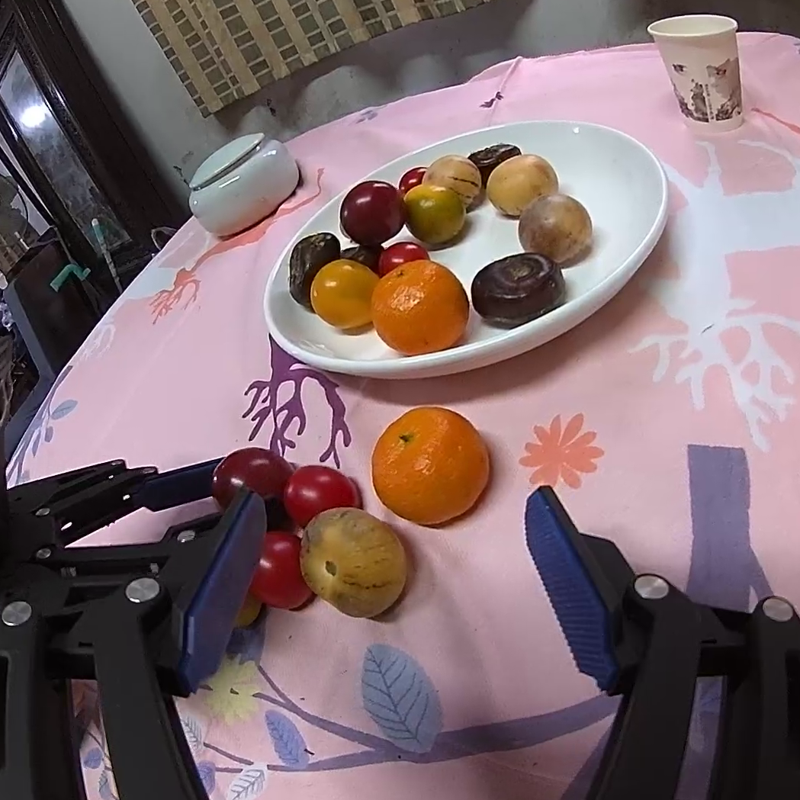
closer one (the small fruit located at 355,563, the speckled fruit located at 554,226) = the small fruit
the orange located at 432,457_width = 4 centimetres
